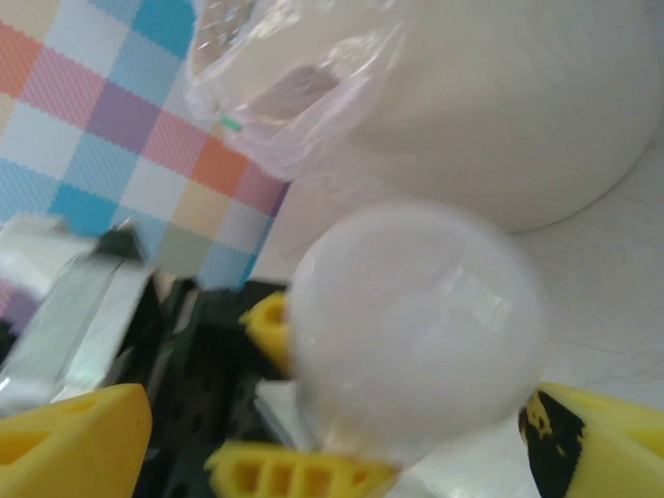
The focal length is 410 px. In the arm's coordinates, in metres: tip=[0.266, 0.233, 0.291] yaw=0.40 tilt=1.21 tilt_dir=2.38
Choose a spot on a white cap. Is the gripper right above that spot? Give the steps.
White cap: at (418, 313)
Where the gripper would land: (659, 471)
Error right in the image: about 0.021 m, after correcting for the viewing angle (in raw pixels, the point is left of the landing spot)
Error up in the image: about 0.017 m
Image right, in the arm's axes = (cos(yaw), sin(yaw)) = (cos(0.40), sin(0.40)) = (0.921, 0.389)
Image up, in the arm's axes = (-sin(yaw), cos(yaw)) = (-0.389, 0.921)
Move = error right * image right + error up * image up = 0.021 * (0.921, 0.389) + 0.017 * (-0.389, 0.921) = (0.013, 0.024) m
Goal = tip + move = (0.266, 0.233) + (0.013, 0.024) = (0.279, 0.257) m
Distance to move = sqrt(0.013^2 + 0.024^2) = 0.027 m
Lined up (within 0.02 m)? 0.027 >= 0.02, so no
